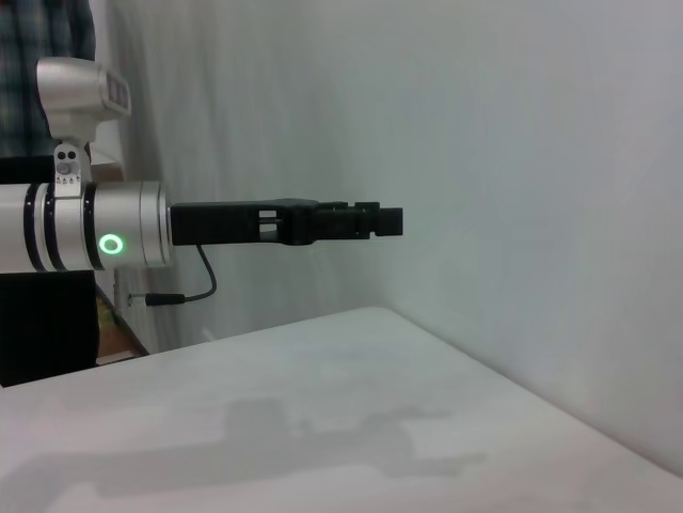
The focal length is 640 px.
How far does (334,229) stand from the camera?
1.367 feet

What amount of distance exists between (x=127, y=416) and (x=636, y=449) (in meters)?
0.45

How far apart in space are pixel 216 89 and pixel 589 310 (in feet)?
2.66

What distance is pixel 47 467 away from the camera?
1.771 ft

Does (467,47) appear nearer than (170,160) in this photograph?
Yes

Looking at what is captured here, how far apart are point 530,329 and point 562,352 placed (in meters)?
0.04

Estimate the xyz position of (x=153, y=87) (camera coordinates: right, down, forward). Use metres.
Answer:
(-0.435, -0.380, 1.448)

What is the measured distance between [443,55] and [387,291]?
31.0cm

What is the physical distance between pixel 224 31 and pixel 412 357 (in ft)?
2.13

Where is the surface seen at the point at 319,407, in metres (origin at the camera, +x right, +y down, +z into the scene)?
(-0.028, 0.143, 0.619)

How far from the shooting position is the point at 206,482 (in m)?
0.52

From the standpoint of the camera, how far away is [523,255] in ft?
1.99

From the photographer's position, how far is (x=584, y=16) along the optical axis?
19.45 inches

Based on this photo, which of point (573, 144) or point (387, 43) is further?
point (387, 43)

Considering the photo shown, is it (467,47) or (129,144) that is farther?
(129,144)

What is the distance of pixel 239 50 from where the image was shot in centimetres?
102.7

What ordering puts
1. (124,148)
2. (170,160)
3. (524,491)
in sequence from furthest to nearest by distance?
(124,148), (170,160), (524,491)

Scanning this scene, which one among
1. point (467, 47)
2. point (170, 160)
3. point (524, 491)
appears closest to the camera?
point (524, 491)

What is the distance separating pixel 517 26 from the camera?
21.67 inches

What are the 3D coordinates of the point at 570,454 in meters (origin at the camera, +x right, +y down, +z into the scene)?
(0.185, 0.165, 0.546)

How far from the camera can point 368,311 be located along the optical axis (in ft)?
2.75

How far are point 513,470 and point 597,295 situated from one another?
160 millimetres

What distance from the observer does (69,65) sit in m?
0.40
